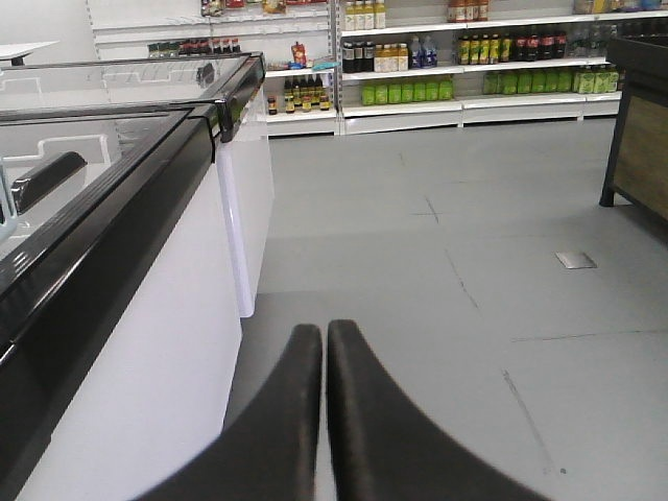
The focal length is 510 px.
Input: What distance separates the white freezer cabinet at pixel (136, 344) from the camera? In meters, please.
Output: approx. 0.541 m
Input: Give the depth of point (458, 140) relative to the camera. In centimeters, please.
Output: approx. 355.7 cm
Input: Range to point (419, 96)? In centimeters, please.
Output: approx. 393.9 cm
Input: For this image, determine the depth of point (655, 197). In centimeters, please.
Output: approx. 204.1 cm
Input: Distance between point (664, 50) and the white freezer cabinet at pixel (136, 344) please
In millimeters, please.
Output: approx. 2036 mm
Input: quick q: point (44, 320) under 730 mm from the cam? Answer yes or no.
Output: yes
